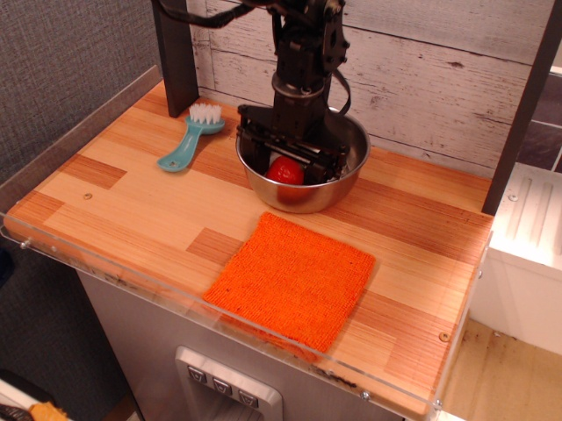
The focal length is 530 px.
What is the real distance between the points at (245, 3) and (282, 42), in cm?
8.9
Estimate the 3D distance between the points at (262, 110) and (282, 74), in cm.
5.9
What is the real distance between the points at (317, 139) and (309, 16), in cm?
11.7
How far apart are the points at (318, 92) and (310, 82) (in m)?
0.011
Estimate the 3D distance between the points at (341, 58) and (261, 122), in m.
0.084
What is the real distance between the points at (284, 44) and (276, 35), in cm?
1.1
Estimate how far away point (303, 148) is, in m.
0.450
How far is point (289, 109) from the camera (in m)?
0.413
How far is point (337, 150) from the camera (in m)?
0.424
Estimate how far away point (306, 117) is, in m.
0.414
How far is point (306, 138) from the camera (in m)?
0.431
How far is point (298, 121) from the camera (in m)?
0.416
